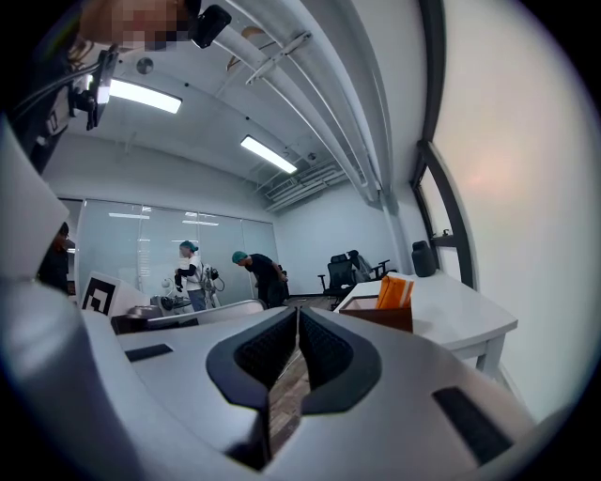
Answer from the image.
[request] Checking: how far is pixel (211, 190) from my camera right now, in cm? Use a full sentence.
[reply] In camera coordinates, pixel (211, 190) has a depth of 292 cm.
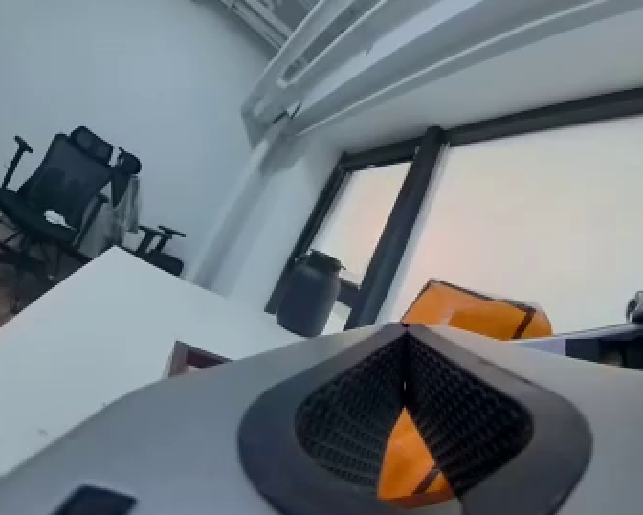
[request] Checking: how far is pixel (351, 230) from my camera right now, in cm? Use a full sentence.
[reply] In camera coordinates, pixel (351, 230) has a depth of 174 cm.
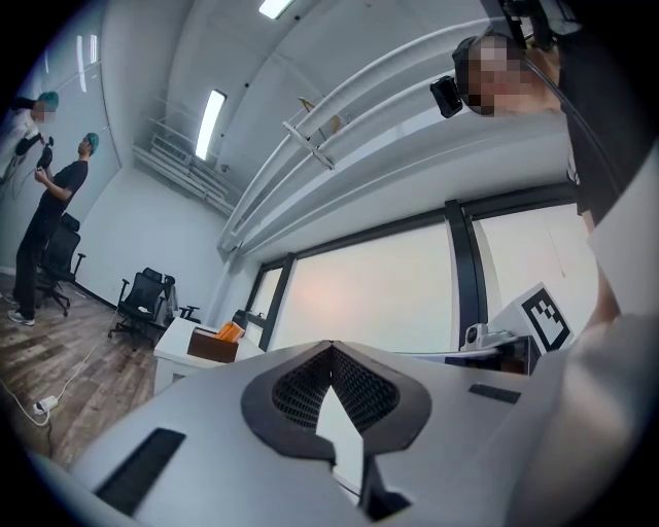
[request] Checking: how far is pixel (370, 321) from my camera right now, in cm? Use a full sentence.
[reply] In camera coordinates, pixel (370, 321) has a depth of 94 cm.
